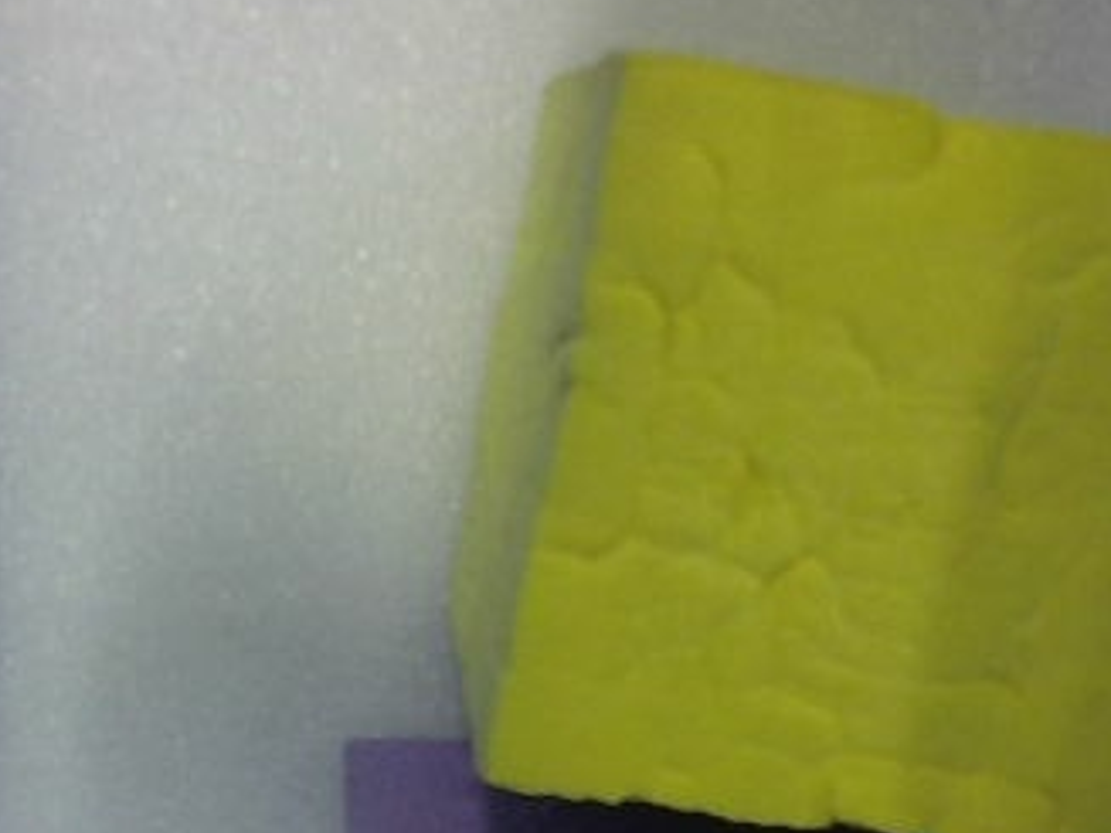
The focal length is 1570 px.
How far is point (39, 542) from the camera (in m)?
0.190
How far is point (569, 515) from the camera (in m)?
0.130
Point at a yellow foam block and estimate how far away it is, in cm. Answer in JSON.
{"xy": [878, 396], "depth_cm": 12.9}
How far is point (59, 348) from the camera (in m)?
0.184
